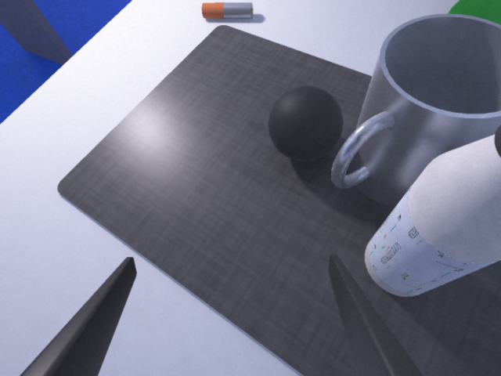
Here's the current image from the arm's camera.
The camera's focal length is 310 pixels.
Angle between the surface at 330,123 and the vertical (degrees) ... 39
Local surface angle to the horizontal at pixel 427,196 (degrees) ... 69
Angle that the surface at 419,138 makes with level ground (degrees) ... 90
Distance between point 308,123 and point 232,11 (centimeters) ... 24.2
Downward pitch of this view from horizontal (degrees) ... 62
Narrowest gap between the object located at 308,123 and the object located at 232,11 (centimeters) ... 17.6
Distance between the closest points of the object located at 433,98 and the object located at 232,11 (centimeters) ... 22.0
